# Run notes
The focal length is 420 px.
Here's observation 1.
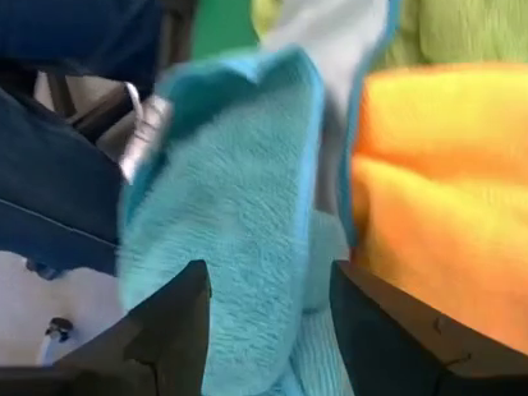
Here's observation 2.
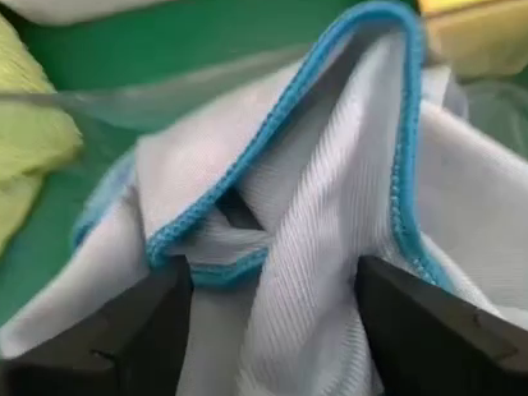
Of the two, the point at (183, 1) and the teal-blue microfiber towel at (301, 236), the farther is the point at (183, 1).
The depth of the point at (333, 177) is 0.097 m.
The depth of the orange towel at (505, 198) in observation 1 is 0.147 m.
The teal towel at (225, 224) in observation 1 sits 0.152 m from the camera.
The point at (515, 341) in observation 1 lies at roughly 0.140 m from the camera.
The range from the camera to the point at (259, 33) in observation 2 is 0.201 m.
